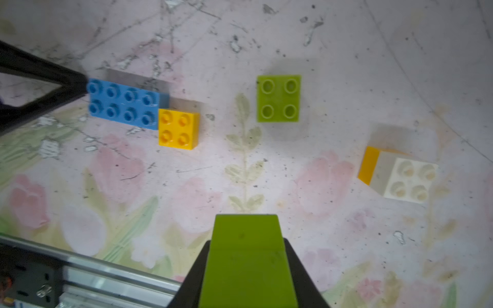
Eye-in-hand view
<question>Wider than 0.05 m? I mean the lime green lego brick seen at (280,88). Answer yes or no.</question>
<answer>no</answer>
